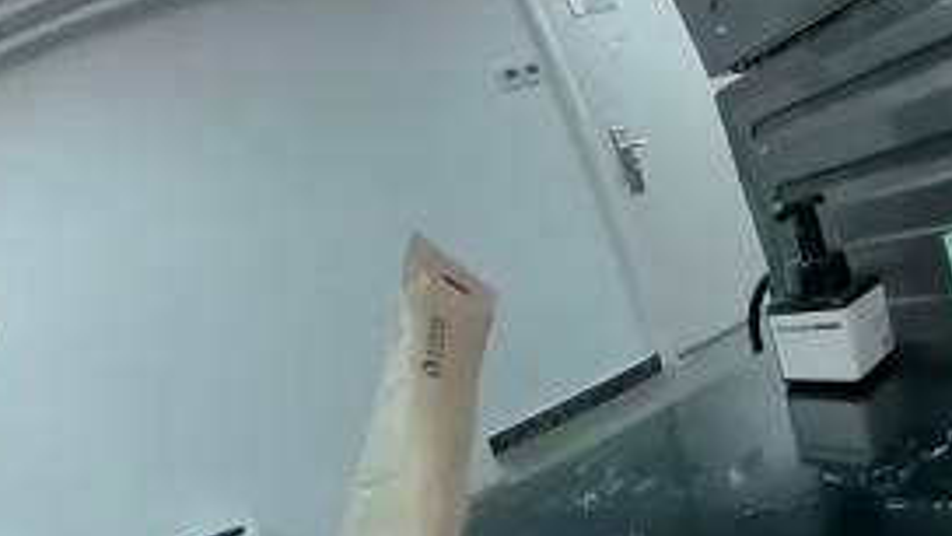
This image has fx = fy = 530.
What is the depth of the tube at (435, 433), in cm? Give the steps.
True size ≈ 3.2 cm
Endpoints: (372, 418), (471, 442)
Size in pixels = √((471 − 372)² + (442 − 418)²) = 102 px
Distance = focal length × true size ÷ size in pixels = 530 × 3.2 ÷ 102 = 16.6 cm
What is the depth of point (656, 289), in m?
2.273
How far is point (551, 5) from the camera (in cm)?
220.0
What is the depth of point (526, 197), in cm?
213.9
